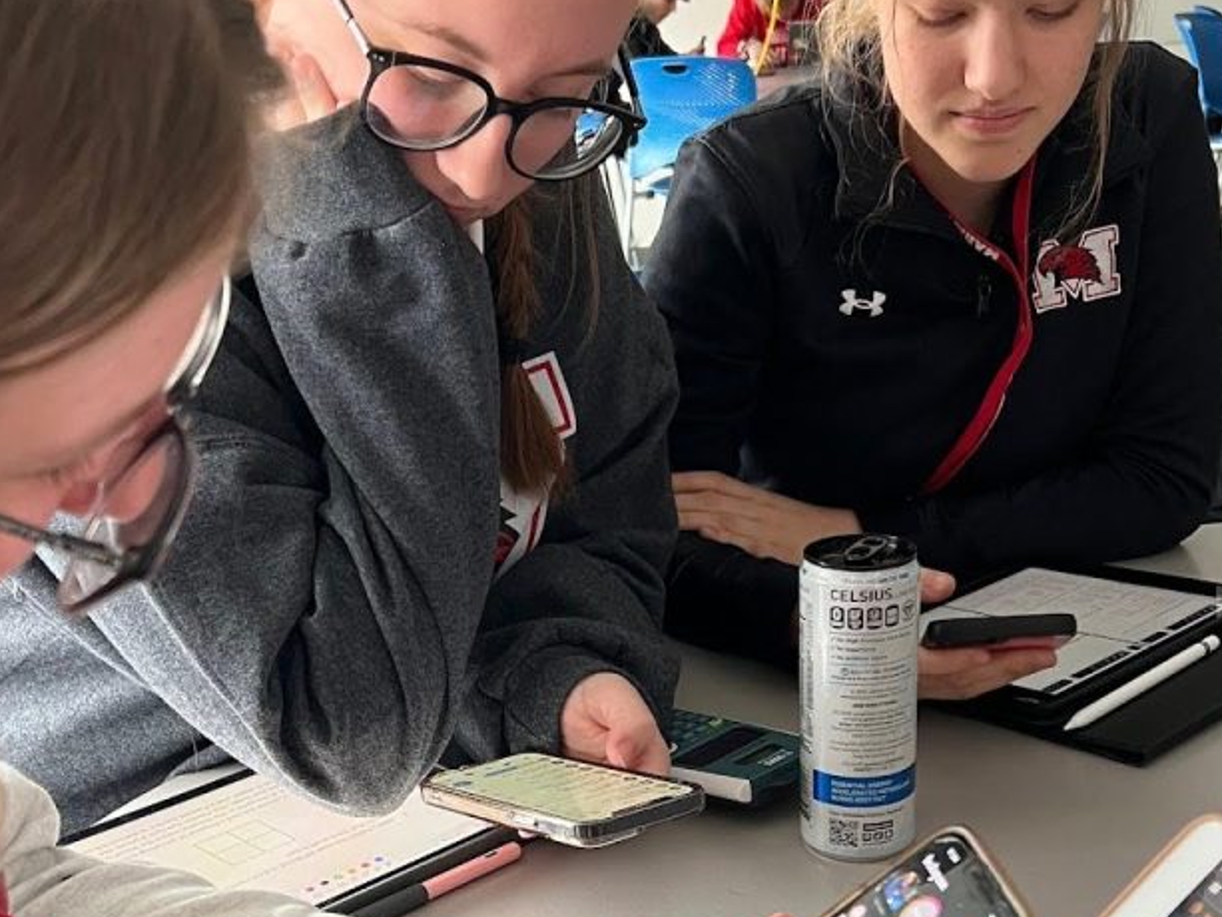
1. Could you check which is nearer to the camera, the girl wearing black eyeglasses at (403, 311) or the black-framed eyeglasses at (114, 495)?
black-framed eyeglasses
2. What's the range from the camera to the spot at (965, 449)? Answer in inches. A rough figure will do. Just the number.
57
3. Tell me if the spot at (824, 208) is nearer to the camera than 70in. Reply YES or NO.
YES
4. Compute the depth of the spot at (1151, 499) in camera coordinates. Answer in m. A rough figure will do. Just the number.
1.40
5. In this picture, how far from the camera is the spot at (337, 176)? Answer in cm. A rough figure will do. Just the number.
108
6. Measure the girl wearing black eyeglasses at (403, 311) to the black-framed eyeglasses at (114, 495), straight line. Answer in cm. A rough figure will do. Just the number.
43
